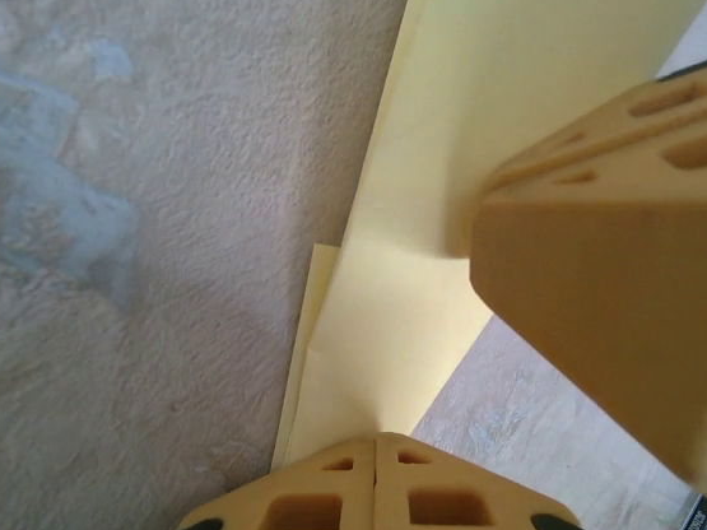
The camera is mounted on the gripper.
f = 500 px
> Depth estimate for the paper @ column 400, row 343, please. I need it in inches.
3.5 inches
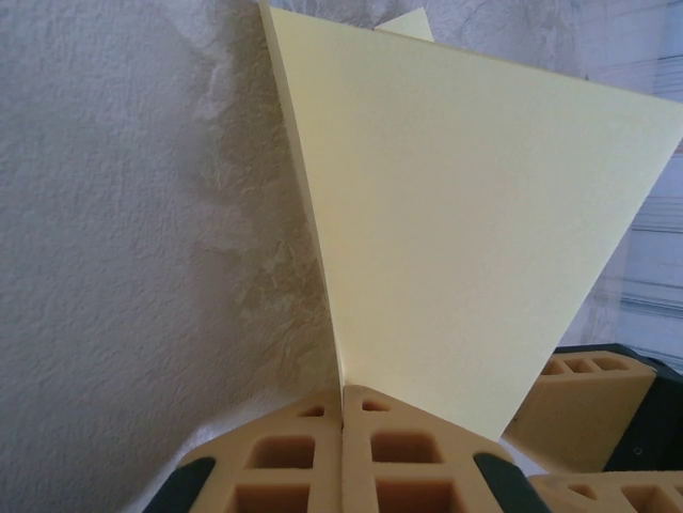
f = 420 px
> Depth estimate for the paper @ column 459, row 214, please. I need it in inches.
4.0 inches
